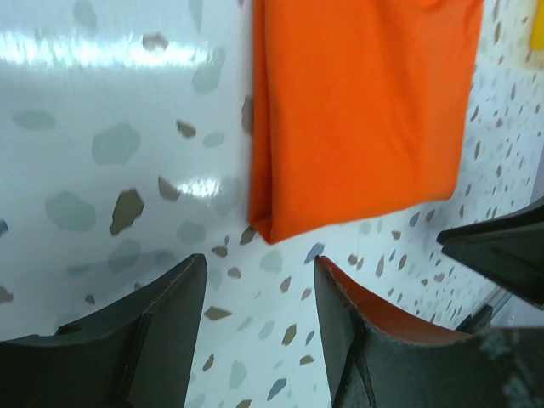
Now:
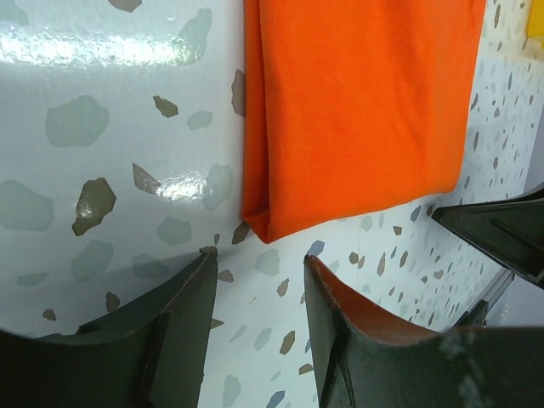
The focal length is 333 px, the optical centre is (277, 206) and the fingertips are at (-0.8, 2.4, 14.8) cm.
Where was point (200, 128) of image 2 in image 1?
[214, 146]
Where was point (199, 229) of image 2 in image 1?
[212, 232]
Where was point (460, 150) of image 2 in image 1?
[457, 161]
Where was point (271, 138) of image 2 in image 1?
[273, 155]
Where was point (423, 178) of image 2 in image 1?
[420, 187]
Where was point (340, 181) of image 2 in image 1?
[335, 192]
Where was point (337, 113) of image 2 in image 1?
[334, 132]
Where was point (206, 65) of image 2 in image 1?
[220, 93]
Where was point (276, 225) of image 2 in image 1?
[279, 228]
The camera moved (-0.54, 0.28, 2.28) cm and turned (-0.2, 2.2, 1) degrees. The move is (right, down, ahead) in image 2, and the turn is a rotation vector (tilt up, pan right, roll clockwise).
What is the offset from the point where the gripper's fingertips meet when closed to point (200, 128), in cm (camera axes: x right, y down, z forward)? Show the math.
In image 1: (214, 146)
Lens distortion: small
Without the rotation = (214, 146) rotated by (0.2, -2.2, -1) degrees = (200, 146)
Disparity in y = 146 - 128 = 18 px
Pixels from centre = 146 - 206 = -60 px
Depth = (focal length · move down - pixels from centre · move ahead) / disparity = (333 · 0.28 - (-60) · 2.28) / 18 = (93.24 - (-136.8)) / 18 = 230.04 / 18 = 12.8 cm
Right of the camera = (x - centre x) · depth / focal length = (200 - 277) · 12.8 / 333 = -3.0 cm
Down from the camera = (y - centre y) · depth / focal length = (128 - 206) · 12.8 / 333 = -3.0 cm
Offset = (right, down, depth) - fingertips = (-3.0, -3.0, 12.8) - (-0.8, 2.4, 14.8) = (-2.2, -5.4, -2.0) cm
Would closing now pinch that exact spot? no
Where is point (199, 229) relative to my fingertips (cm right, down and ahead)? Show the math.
In image 1: (212, 232)
Lens distortion: small
Without the rotation = (212, 232) rotated by (0.2, -2.2, -1) degrees = (199, 232)
Disparity in y = 232 - 229 = 3 px, too small to triangulate
Depth by eye ≈ 14.5 cm
Right of the camera = (x - centre x) · depth / focal length = (199 - 277) · 14.5 / 333 = -3.4 cm
Down from the camera = (y - centre y) · depth / focal length = (229 - 206) · 14.5 / 333 = 1.0 cm
Offset = (right, down, depth) - fingertips = (-3.4, 1.0, 14.5) - (-0.8, 2.4, 14.8) = (-2.6, -1.4, -0.3) cm
Would closing now pinch that exact spot? maybe
